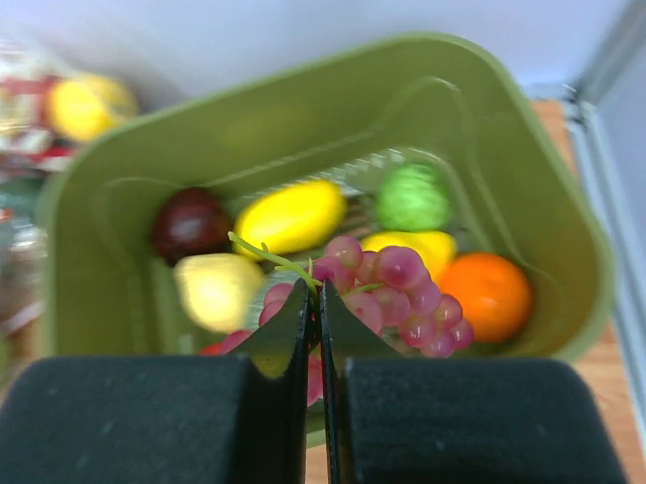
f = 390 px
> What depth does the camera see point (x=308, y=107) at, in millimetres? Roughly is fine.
Around 361 mm
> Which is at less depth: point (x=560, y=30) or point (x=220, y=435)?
Point (x=220, y=435)
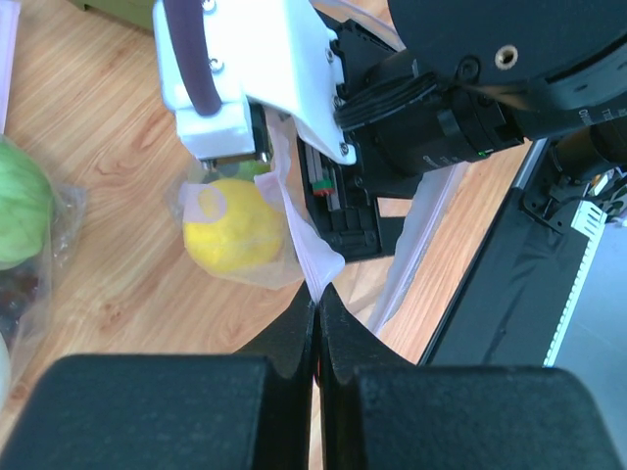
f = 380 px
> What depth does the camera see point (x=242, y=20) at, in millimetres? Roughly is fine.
Around 117 mm
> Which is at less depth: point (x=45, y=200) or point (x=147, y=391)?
Point (x=147, y=391)
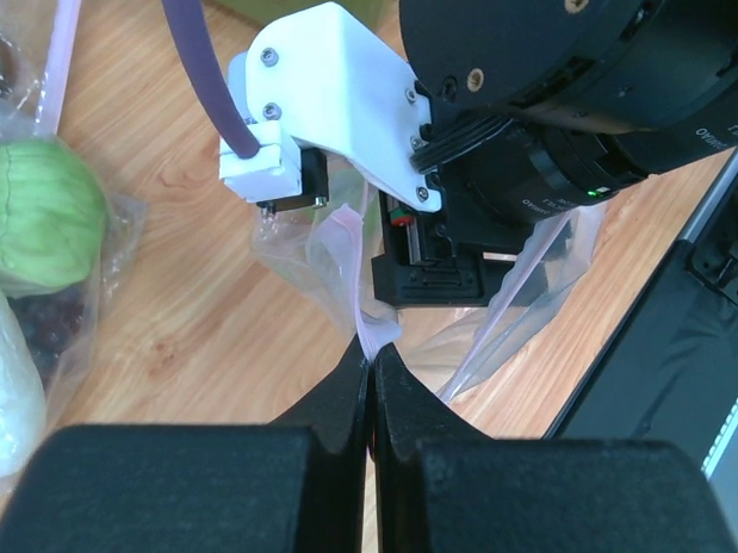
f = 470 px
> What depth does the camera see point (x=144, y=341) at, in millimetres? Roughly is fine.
Around 348 mm
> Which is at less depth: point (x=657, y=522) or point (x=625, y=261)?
Point (x=657, y=522)
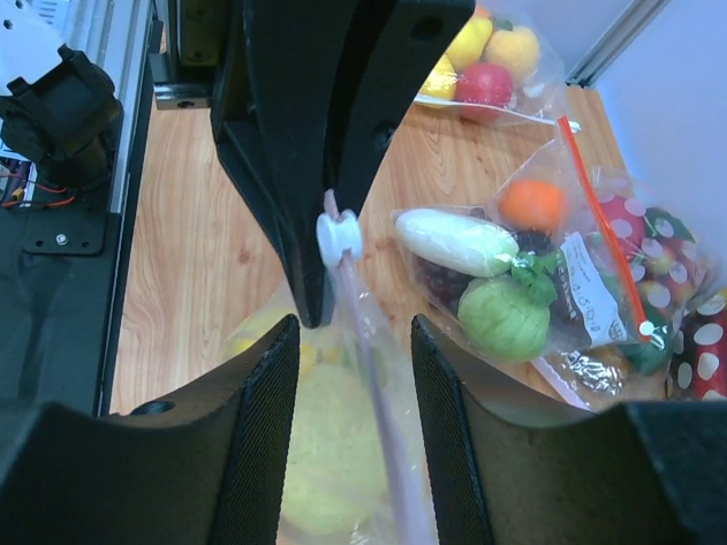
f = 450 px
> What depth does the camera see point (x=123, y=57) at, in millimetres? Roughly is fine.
Around 546 mm
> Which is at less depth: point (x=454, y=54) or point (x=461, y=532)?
Point (x=461, y=532)
